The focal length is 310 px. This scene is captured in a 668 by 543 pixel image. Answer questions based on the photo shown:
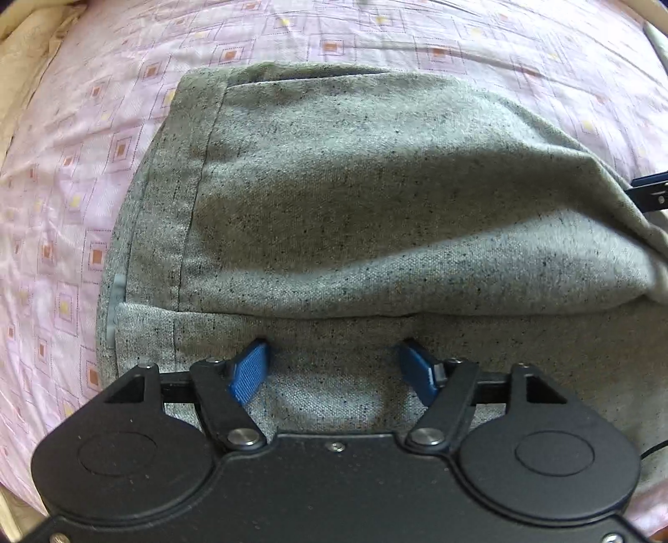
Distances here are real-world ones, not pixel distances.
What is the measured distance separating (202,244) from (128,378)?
8.4cm

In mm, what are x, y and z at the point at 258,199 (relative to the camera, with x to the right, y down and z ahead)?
(-36, -35, 138)

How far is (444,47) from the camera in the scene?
182mm

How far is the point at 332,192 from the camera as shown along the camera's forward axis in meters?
0.133

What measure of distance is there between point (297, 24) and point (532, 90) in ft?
0.639

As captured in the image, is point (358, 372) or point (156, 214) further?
point (156, 214)

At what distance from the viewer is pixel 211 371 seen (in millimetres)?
89

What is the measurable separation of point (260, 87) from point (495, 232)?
0.151 meters

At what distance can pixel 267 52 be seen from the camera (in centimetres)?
19.1

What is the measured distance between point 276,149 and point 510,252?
0.120 metres

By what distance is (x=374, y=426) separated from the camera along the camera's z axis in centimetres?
12.8

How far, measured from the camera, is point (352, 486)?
0.048 m

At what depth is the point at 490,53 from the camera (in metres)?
0.180

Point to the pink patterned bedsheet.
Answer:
[75,176]

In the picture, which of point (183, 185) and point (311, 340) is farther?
point (183, 185)

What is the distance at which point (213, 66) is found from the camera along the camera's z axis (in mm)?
193

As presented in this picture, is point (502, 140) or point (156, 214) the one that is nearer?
point (502, 140)

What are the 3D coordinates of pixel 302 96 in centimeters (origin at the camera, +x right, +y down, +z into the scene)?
(-1.9, -10.0, 15.4)
